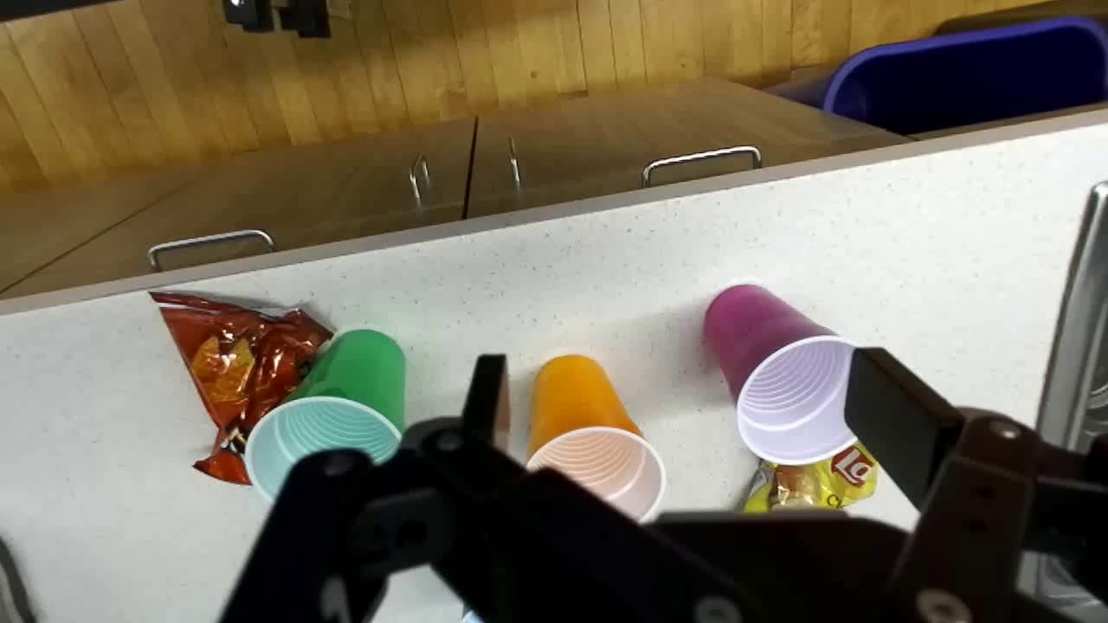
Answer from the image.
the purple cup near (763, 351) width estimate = 8 centimeters
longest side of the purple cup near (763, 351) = 12 centimeters
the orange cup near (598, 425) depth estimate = 37 centimeters
